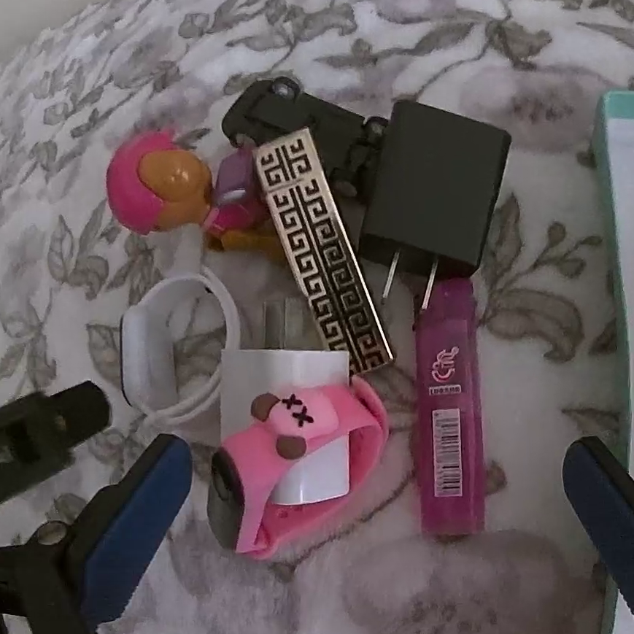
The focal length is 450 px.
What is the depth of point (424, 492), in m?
0.123
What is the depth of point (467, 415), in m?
0.127
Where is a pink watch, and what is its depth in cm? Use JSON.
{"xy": [298, 422], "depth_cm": 9.7}
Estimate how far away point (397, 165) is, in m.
0.132
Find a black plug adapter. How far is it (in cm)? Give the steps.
Pixel: (440, 165)
Endpoints: (374, 183), (492, 214)
Apparent size = √((492 − 374)² + (214 − 183)²) = 122 px
Real size ≈ 3.7 cm
Depth = focal length × real size ÷ apparent size = 450 × 3.7 ÷ 122 = 13.6 cm
